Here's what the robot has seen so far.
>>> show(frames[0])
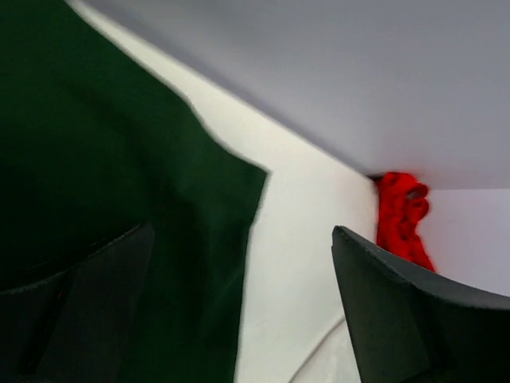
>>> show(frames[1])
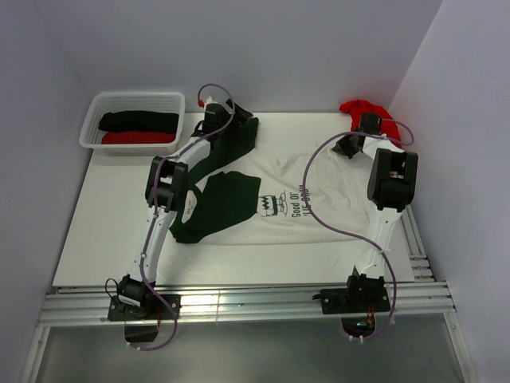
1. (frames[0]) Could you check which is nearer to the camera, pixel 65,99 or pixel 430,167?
Pixel 65,99 is nearer the lens.
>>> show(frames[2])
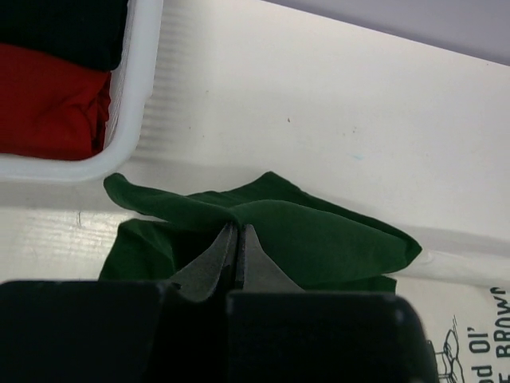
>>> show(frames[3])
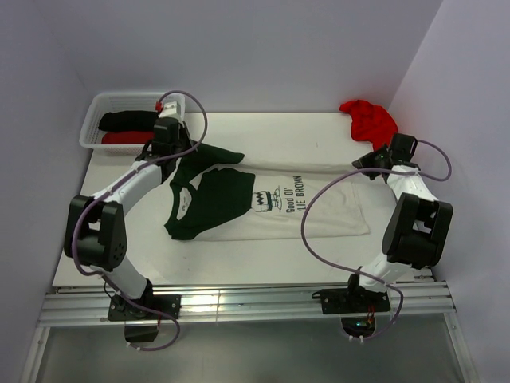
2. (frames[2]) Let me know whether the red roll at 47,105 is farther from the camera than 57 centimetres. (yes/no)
No
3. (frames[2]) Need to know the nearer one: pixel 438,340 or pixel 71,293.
The nearer one is pixel 71,293.
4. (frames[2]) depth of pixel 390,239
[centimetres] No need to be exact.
Somewhere near 31 centimetres.
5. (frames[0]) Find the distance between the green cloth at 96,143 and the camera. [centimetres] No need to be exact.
I'd estimate 13 centimetres.
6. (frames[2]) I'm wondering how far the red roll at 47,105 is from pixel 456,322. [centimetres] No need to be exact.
46 centimetres
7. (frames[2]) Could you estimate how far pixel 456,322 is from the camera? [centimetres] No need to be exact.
Depth: 35 centimetres.
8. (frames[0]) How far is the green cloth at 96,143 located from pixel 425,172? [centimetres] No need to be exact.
Somewhere around 47 centimetres.
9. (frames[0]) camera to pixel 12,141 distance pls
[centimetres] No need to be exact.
Maybe 11 centimetres.
